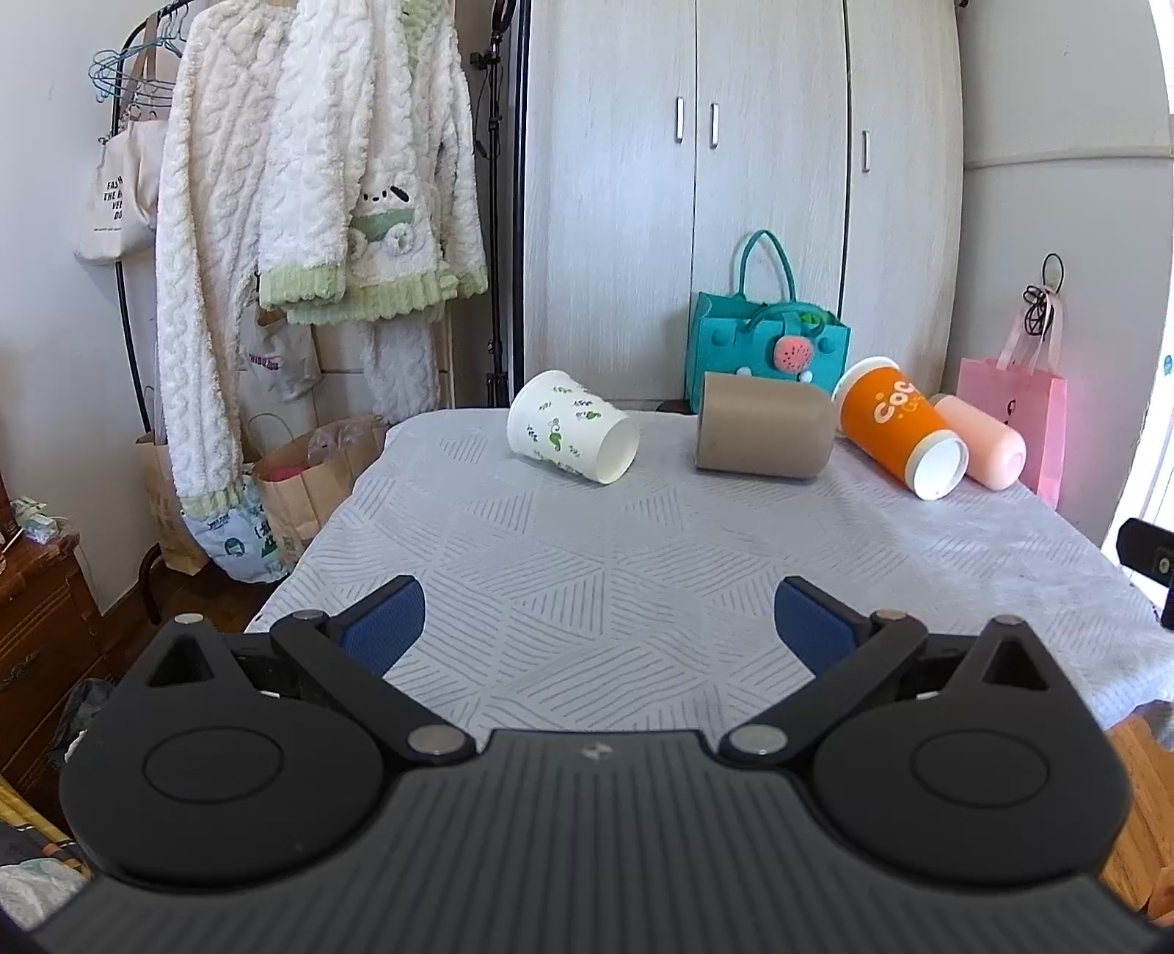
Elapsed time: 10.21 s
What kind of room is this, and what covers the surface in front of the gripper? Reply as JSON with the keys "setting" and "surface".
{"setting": "a room in a home", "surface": "a pale grey-white patterned cloth"}
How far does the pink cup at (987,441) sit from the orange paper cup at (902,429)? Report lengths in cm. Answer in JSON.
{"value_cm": 10.0}
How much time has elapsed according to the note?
10.21 s
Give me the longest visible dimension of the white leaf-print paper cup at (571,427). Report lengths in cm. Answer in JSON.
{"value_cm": 9.8}
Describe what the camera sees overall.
A two-fingered gripper faces a cloth-covered surface with several cups and cylindrical containers lying on their sides towards the far end. Behind it are a pale wardrobe and a teal bag, with fluffy white clothes hanging on a rack to the left. A pink bag hangs on the right.
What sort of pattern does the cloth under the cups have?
It has a pattern of triangles filled with thin parallel lines.
